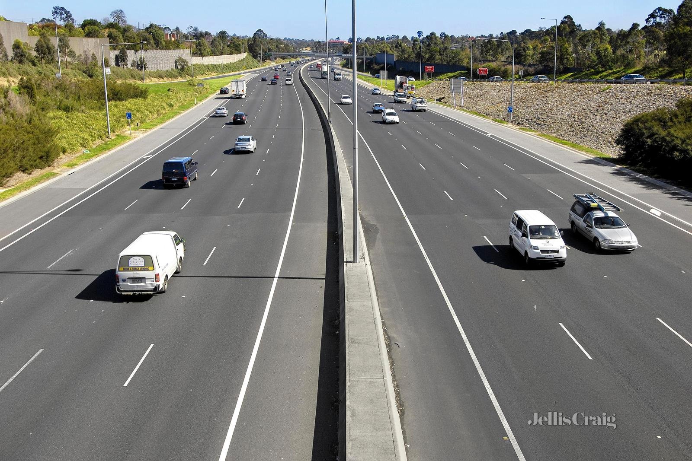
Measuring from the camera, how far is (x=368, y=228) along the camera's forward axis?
26.7m

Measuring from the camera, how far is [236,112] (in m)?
73.6

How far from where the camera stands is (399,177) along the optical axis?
37406 mm

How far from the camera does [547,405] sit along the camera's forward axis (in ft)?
41.7

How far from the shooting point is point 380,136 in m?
54.9

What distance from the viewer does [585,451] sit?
11.2m

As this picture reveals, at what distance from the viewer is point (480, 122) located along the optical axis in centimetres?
6419

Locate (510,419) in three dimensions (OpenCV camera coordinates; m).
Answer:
(3.50, 4.03, 12.23)

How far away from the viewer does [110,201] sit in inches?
1275

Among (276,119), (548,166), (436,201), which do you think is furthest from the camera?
(276,119)

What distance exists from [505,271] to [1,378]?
16207 millimetres

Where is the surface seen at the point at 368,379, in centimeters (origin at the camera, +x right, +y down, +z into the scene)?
(51, 333, 1289)

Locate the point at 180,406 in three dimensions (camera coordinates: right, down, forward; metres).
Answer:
(-3.69, 3.92, 12.80)

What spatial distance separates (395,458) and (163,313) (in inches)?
403

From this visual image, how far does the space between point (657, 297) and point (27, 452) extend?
1813cm

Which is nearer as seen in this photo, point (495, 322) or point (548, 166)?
point (495, 322)

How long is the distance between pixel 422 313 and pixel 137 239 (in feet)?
32.8

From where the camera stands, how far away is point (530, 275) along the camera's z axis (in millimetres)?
20891

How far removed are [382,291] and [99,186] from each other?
24385 millimetres

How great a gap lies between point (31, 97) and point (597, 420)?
64628 mm

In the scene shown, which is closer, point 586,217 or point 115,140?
point 586,217

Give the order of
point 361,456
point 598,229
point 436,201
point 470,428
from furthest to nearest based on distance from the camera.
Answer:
point 436,201, point 598,229, point 470,428, point 361,456
